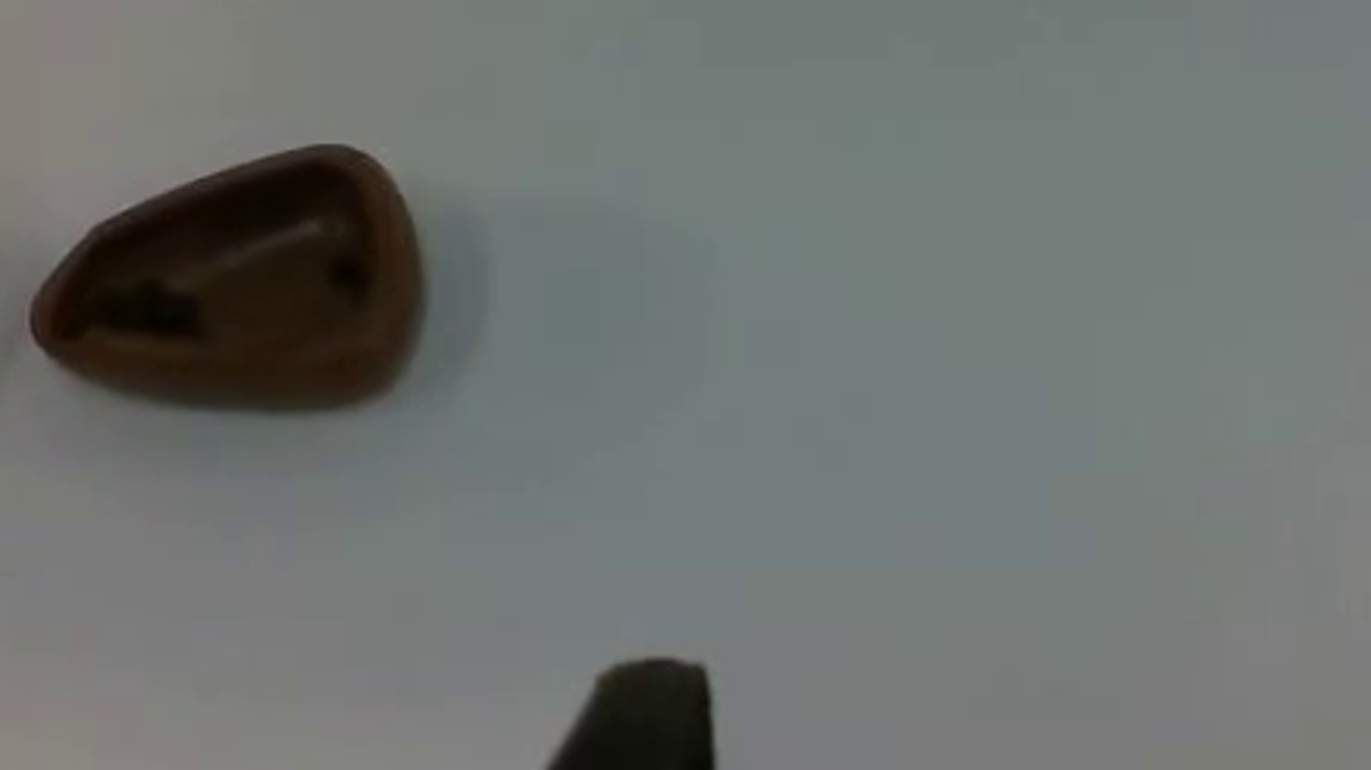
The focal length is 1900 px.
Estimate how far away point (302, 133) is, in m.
0.54
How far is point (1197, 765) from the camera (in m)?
0.41
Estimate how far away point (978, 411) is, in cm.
47.0
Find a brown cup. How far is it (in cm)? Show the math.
Pixel: (236, 283)
Edge pixels: (45, 346), (421, 252)
Size in the image = sqrt((421 - 45)^2 + (346 - 252)^2) = 388 px
Actual size: about 9.3 cm
Depth = focal length * actual size / size in the image = 1900 * 9.3 / 388 = 45.5 cm
